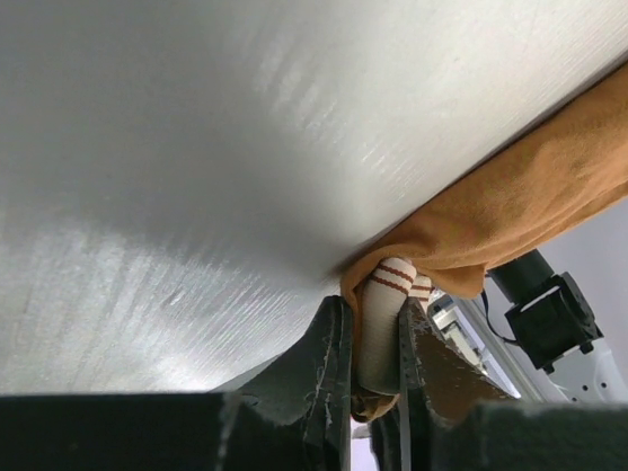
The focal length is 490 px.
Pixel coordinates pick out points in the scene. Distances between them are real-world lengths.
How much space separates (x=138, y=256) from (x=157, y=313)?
0.087ft

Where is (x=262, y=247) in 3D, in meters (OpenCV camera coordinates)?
(-0.009, 0.002, 0.093)

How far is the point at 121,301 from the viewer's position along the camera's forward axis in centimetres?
7.8

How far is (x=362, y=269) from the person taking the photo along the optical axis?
0.454 ft

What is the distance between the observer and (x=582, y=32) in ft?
0.302

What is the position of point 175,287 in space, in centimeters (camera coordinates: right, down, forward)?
(-2.2, 0.8, 8.5)

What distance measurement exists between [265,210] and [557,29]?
0.060 meters

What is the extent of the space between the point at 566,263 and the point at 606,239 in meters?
0.077

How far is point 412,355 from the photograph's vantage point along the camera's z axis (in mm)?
96

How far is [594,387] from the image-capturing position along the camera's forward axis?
19.28 inches

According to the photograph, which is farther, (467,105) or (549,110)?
(549,110)

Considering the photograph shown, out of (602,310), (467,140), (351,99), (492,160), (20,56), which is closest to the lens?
(20,56)

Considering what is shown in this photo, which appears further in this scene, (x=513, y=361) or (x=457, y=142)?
(x=513, y=361)

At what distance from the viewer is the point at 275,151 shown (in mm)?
63

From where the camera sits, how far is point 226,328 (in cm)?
13.2

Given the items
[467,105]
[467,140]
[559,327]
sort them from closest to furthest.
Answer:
[467,105] < [467,140] < [559,327]

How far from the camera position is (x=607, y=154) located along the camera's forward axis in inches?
5.28

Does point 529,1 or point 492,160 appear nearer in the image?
point 529,1

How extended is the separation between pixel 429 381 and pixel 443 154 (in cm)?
5.2

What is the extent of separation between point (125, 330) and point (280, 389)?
0.029 m

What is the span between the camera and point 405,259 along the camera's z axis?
5.47 inches

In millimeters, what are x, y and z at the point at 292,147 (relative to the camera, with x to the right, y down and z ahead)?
(-2, -11, 65)

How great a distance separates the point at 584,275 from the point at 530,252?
36.1 cm
